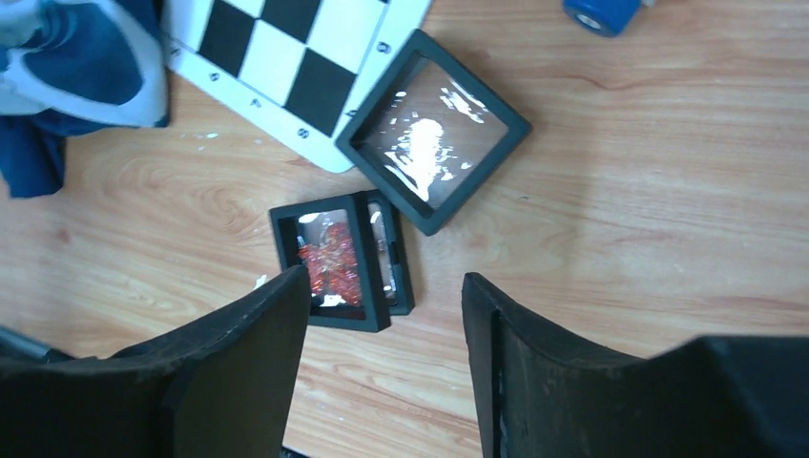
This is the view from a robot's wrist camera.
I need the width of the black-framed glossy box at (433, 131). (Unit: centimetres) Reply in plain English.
Edge to edge, the black-framed glossy box at (433, 131) spans 6.9 centimetres.
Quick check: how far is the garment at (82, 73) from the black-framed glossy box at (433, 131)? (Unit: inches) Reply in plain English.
The direct distance between the garment at (82, 73) and the black-framed glossy box at (433, 131) works out to 8.1 inches.
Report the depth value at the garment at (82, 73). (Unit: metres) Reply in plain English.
The camera sees the garment at (82, 73) at a depth of 0.234 metres.
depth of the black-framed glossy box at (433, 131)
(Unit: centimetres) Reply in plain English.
The black-framed glossy box at (433, 131) is at a depth of 20.8 centimetres.
